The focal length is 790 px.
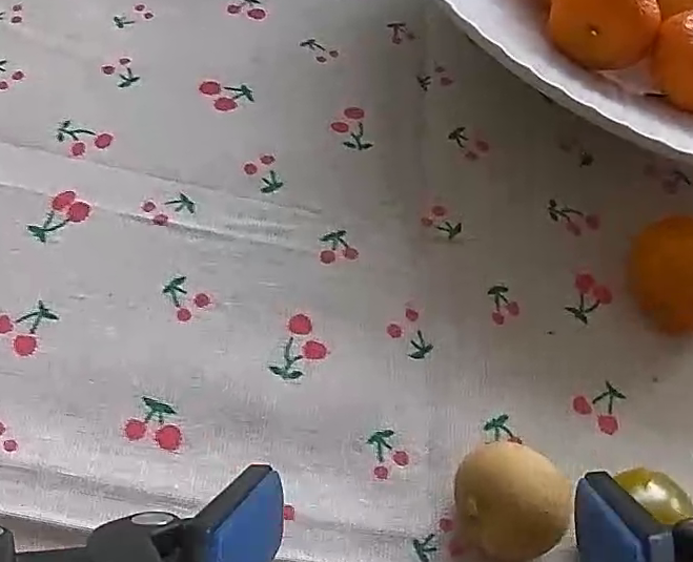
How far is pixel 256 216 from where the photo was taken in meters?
0.217

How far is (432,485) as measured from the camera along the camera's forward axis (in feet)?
0.597

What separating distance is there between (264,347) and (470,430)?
2.19 inches

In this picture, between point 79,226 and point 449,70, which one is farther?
point 449,70

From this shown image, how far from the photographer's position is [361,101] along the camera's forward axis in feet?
0.814

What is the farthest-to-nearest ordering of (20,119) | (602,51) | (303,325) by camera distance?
(602,51)
(20,119)
(303,325)

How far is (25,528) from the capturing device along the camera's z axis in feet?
0.521

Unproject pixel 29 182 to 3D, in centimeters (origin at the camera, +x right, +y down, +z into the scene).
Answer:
(-9.1, -2.8, 21.1)

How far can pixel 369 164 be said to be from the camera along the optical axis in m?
0.234

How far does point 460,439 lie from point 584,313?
57mm

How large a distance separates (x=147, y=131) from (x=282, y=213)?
0.050 meters

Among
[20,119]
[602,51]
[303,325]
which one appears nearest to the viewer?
[303,325]

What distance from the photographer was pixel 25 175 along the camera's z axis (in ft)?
0.693

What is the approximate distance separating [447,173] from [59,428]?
0.134 meters

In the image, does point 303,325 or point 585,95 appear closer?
point 303,325

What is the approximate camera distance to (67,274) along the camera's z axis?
0.197m

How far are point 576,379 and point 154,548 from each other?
14.1 cm

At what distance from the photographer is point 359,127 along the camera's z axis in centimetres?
24.1

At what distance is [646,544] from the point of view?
3.81 inches

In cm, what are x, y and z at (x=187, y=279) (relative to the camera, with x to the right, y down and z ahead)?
(-4.2, 0.0, 20.2)

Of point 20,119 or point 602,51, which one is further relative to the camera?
point 602,51

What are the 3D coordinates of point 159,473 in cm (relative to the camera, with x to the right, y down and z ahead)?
(-4.3, 4.3, 17.3)

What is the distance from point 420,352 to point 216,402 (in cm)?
5.4
